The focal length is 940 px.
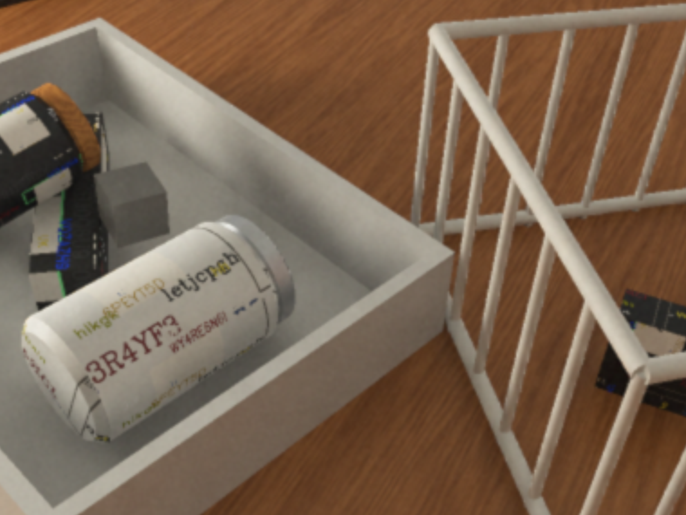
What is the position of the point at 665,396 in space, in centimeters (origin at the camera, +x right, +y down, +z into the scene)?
(21.1, 9.1, 60.9)

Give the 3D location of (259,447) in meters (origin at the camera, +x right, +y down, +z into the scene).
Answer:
(-0.050, 0.112, 0.560)

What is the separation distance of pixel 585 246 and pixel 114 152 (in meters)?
0.394

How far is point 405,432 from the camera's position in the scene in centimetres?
59.8

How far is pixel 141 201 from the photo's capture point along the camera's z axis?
25.17 inches

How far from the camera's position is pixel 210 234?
598mm

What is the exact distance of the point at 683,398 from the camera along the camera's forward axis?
60.3 cm

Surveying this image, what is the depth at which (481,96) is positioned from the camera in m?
0.550

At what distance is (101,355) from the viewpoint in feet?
1.745

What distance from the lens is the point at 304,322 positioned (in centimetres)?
66.2

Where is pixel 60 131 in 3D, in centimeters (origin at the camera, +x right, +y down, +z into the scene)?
(-19.2, -8.6, 65.3)

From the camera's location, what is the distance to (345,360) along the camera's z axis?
582 mm

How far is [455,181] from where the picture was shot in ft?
2.598
